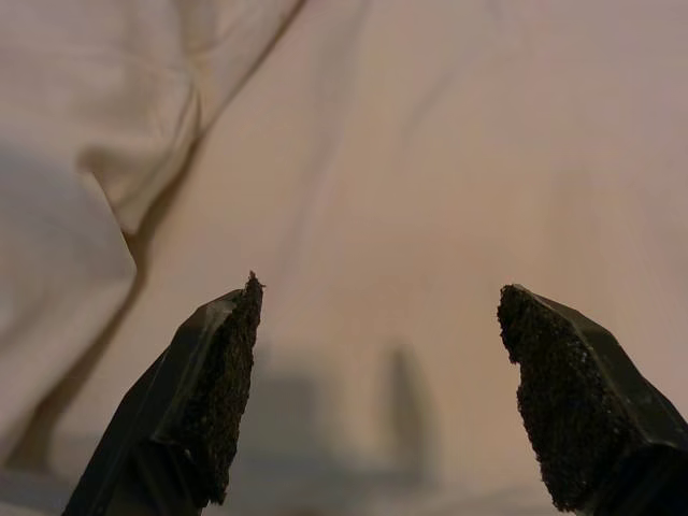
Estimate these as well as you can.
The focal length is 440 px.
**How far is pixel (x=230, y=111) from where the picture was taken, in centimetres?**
~30.1 cm

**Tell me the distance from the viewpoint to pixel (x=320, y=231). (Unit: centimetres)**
~25.6 cm

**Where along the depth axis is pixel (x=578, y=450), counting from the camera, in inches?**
~3.0 in

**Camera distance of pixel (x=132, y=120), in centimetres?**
~22.4 cm

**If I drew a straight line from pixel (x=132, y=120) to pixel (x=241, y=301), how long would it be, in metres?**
~0.174 m

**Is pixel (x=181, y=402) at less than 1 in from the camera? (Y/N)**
N

